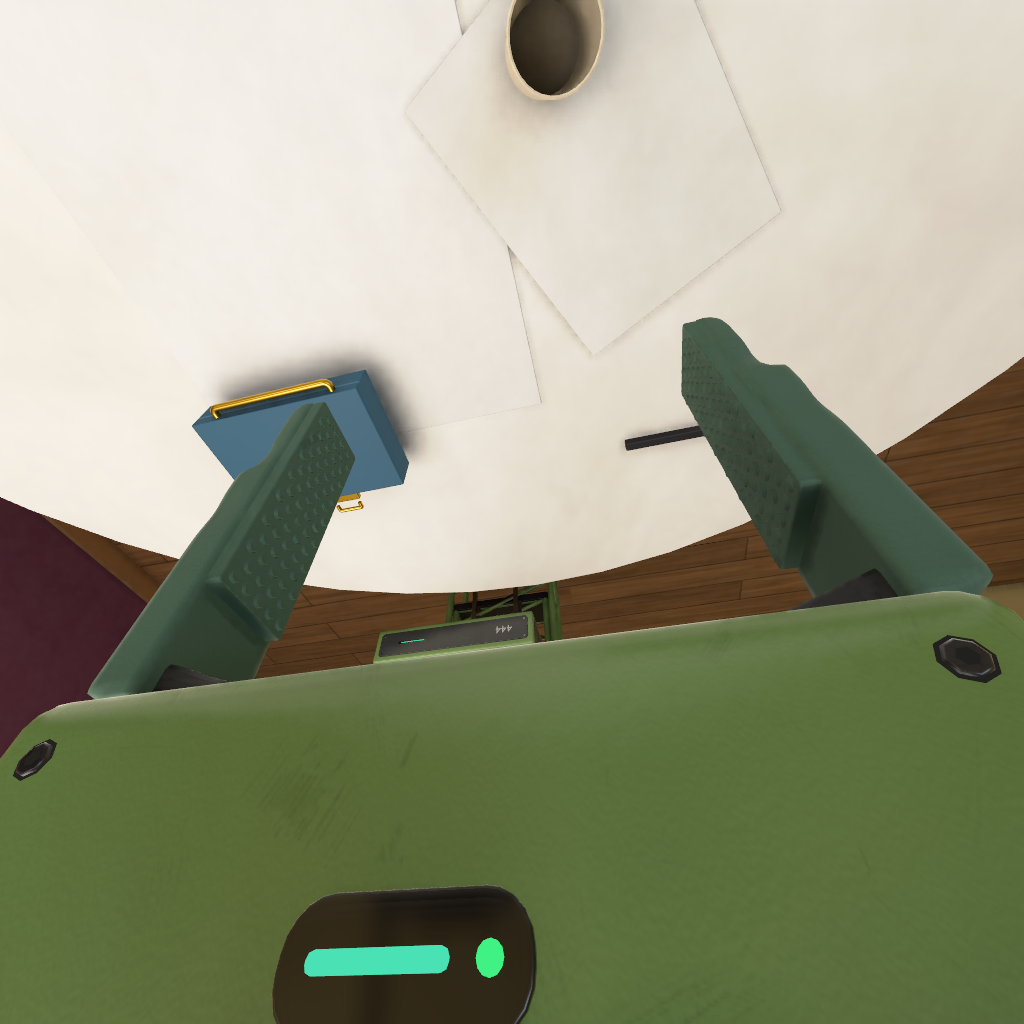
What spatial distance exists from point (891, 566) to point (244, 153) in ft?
2.222

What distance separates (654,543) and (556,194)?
60.2 centimetres

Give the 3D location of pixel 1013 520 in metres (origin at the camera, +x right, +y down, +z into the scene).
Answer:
(1.993, 0.034, 1.879)

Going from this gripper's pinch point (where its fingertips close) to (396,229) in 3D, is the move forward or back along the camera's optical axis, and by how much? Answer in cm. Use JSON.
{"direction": "forward", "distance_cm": 40.9}

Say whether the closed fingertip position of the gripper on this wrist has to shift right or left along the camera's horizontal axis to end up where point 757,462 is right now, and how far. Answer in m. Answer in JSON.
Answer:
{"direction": "right", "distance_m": 0.051}

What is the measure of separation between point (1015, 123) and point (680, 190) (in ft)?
1.120

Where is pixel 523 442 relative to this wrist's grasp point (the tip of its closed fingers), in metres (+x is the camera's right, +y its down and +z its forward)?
(0.021, -0.076, 0.608)

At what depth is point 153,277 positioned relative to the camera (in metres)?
0.585

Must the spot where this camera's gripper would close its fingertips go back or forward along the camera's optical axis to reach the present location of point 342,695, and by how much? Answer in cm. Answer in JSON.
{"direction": "back", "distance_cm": 9.2}

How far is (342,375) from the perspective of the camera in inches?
25.24

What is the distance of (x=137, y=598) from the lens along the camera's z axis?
2021mm

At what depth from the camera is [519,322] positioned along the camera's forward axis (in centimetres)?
62.3

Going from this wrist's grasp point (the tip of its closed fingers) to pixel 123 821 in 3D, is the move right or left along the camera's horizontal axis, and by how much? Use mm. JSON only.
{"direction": "left", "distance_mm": 35}

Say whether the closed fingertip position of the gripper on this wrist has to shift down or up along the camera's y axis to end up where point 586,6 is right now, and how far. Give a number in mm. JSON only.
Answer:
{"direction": "up", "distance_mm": 361}

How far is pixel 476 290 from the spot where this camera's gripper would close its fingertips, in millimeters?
518

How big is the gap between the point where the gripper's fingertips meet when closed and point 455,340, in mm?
539

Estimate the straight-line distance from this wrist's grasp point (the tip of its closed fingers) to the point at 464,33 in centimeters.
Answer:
51.3

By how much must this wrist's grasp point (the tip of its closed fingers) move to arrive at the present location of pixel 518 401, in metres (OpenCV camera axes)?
(0.012, -0.129, 0.557)

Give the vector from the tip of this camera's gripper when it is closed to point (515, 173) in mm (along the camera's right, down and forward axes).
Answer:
(7, -333, 371)

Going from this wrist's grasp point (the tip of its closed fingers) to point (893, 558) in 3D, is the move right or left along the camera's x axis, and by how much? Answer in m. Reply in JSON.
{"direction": "right", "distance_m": 0.052}
